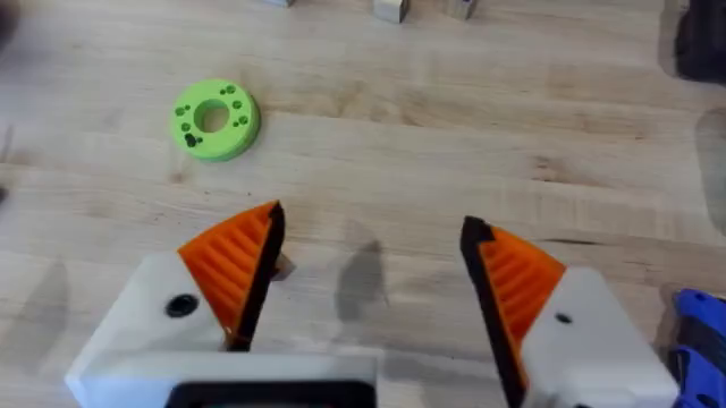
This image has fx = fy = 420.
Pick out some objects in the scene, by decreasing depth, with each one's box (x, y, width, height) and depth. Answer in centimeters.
1. green plastic ring: [170, 79, 90, 82]; 42.3 cm
2. small metal block: [272, 253, 23, 28]; 41.1 cm
3. blue and black object: [668, 289, 58, 119]; 34.5 cm

